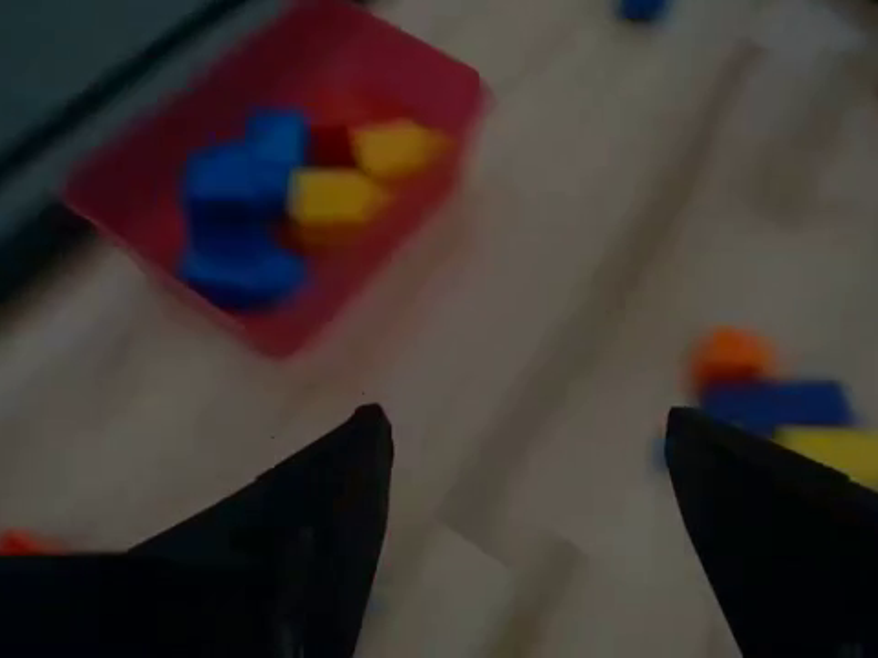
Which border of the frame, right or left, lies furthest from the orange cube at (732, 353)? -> left
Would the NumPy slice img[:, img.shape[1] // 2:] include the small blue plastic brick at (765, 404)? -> yes
